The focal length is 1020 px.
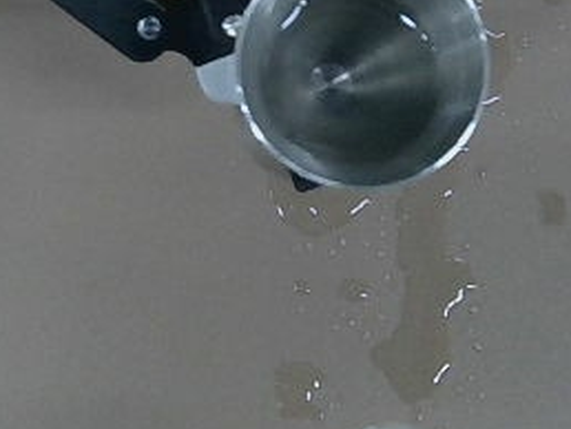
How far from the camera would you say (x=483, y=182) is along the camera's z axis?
401 mm

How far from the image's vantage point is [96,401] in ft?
1.282

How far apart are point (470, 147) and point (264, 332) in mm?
108

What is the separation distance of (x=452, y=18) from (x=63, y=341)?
248 millimetres

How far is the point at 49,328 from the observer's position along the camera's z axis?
15.43 inches

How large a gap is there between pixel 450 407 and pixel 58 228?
164mm

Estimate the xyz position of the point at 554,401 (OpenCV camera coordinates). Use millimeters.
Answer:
(103, 71, 397)

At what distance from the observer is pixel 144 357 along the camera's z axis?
1.288 ft

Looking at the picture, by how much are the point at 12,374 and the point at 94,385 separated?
0.101 feet

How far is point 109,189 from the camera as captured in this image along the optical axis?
1.298 ft

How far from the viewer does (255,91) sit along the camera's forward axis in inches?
7.58

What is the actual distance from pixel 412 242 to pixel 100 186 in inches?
4.82

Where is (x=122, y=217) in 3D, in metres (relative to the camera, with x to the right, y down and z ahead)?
(-0.063, 0.001, 0.395)

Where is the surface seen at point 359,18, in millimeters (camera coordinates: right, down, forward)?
(15, -39, 200)

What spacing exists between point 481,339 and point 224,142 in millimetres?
125

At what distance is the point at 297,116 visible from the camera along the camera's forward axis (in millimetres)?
200

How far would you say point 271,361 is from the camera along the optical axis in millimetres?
394

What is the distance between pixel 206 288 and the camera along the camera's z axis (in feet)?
1.295
